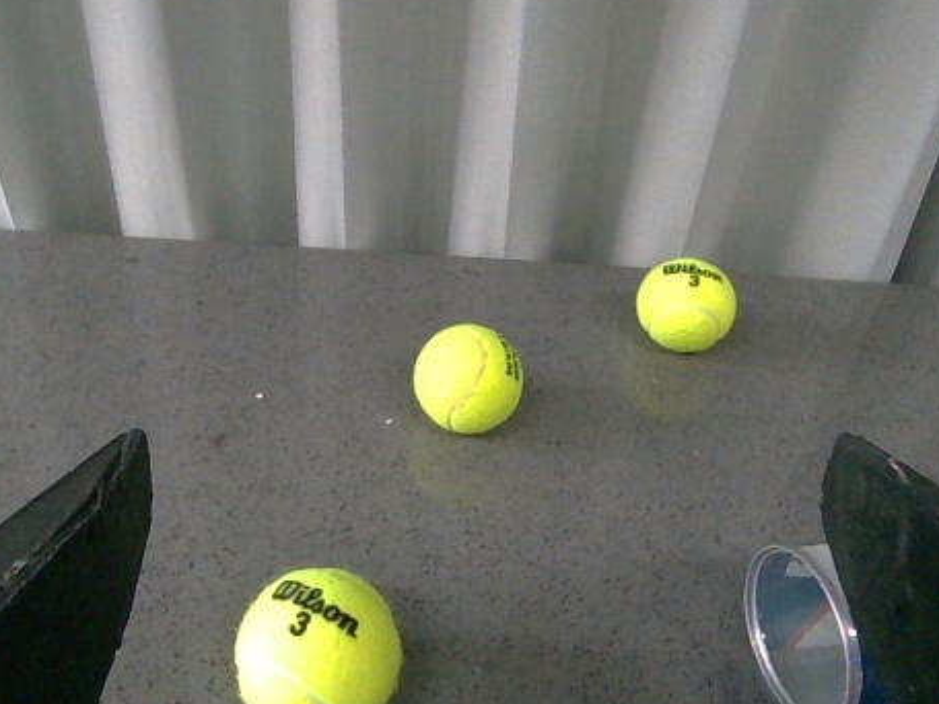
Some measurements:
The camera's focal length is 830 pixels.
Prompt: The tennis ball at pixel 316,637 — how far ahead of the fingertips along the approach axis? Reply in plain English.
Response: Along where the gripper points, the separation between its tips and the tennis ball at pixel 316,637 is 13.0 centimeters.

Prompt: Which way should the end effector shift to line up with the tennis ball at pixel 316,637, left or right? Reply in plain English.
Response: To reach the tennis ball at pixel 316,637, the hand has to go left.

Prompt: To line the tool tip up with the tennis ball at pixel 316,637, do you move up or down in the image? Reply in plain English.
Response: As shown by the wrist cam, the gripper reaches the tennis ball at pixel 316,637 in aim by moving down.

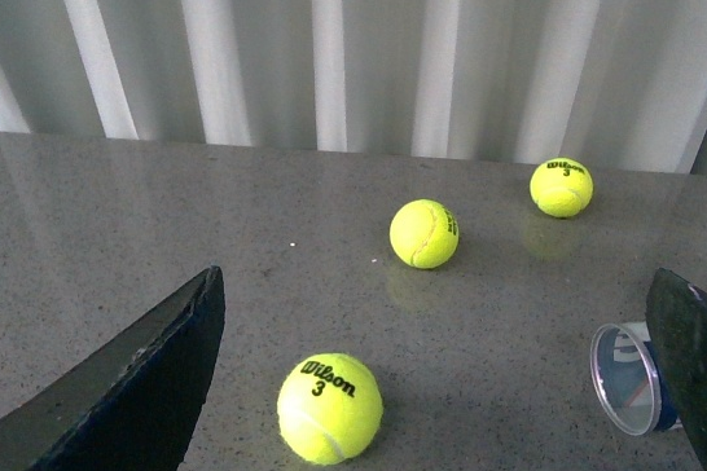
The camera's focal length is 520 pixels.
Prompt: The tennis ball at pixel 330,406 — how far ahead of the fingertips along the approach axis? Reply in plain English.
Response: Along where the gripper points, the separation between its tips and the tennis ball at pixel 330,406 is 12.3 centimeters.

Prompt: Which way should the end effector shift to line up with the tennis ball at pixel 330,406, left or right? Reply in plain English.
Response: To reach the tennis ball at pixel 330,406, the hand has to go left.

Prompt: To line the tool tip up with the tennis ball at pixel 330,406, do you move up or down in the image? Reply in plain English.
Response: As shown by the wrist cam, the gripper reaches the tennis ball at pixel 330,406 in aim by moving down.

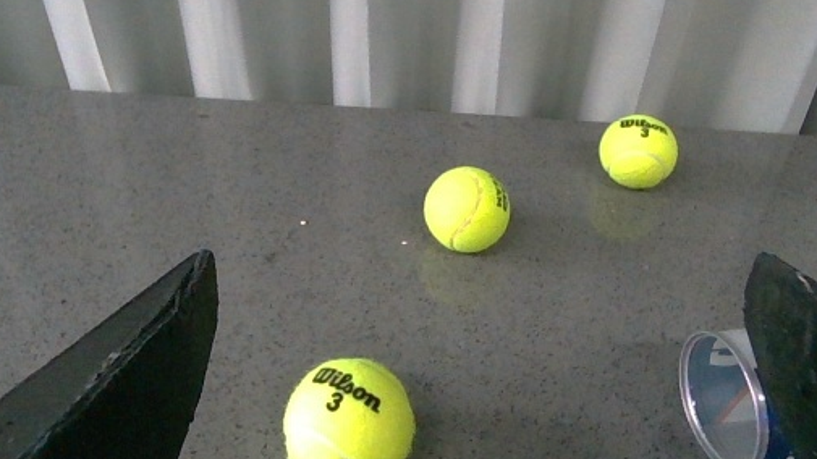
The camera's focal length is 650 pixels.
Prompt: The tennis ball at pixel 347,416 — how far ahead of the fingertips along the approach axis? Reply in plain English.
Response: Along where the gripper points, the separation between its tips and the tennis ball at pixel 347,416 is 12.8 centimeters.

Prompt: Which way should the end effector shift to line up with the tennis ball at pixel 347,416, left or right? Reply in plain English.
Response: To reach the tennis ball at pixel 347,416, the hand has to go left.

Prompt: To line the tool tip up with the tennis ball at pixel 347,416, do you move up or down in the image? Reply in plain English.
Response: As shown by the wrist cam, the gripper reaches the tennis ball at pixel 347,416 in aim by moving down.

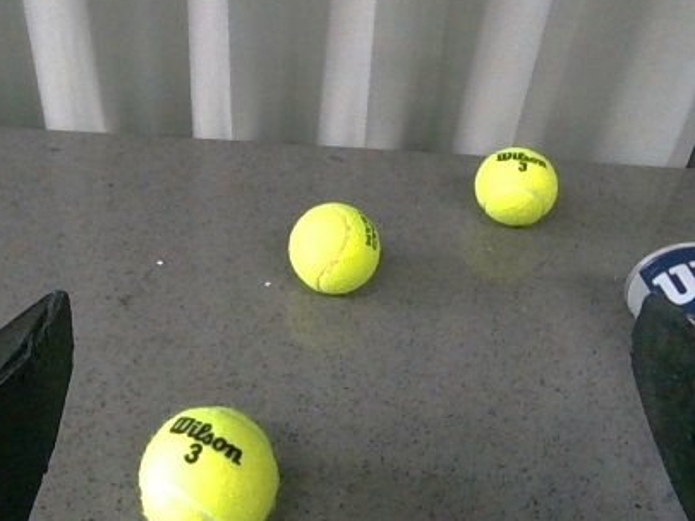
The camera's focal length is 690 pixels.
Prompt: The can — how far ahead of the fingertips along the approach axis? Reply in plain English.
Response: Along where the gripper points, the separation between its tips and the can is 22.1 centimeters.

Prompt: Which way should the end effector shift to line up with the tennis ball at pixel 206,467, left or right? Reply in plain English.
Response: To reach the tennis ball at pixel 206,467, the hand has to go left.

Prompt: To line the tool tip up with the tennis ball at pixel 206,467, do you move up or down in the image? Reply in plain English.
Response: As shown by the wrist cam, the gripper reaches the tennis ball at pixel 206,467 in aim by moving down.

